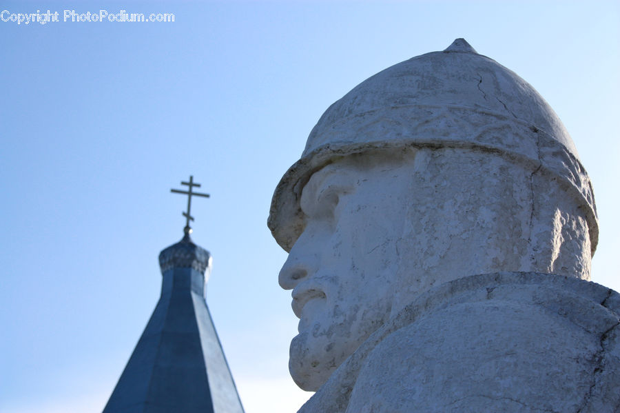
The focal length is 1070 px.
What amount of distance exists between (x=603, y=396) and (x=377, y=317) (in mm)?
1275

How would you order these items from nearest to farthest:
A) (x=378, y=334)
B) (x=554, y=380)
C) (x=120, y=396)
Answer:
1. (x=554, y=380)
2. (x=378, y=334)
3. (x=120, y=396)

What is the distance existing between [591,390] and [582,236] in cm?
167

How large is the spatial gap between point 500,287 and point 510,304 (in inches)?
7.3

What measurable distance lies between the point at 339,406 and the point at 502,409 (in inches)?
32.8

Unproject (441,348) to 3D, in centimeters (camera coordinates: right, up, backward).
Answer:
(34, -37, -279)

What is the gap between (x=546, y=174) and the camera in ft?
13.6

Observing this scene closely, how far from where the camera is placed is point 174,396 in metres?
28.5

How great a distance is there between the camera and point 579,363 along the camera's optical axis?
2.70 m

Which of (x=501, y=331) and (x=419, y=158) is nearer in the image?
(x=501, y=331)

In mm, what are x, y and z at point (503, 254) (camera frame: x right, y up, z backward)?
(695, -171, -3854)

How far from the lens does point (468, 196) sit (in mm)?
3949

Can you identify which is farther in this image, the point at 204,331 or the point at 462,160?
the point at 204,331

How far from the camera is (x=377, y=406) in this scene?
108 inches

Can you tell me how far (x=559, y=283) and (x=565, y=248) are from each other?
3.45 ft

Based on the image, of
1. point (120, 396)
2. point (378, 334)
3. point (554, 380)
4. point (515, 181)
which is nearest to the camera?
point (554, 380)

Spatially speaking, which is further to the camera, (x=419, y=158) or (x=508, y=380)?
(x=419, y=158)

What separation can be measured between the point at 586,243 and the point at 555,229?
28cm

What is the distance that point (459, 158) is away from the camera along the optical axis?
407cm

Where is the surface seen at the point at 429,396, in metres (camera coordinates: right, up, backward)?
(0.30, -0.47, -2.68)

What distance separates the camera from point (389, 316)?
379 centimetres

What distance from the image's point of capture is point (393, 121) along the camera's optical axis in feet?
13.8

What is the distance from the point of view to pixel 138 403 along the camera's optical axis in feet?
92.3
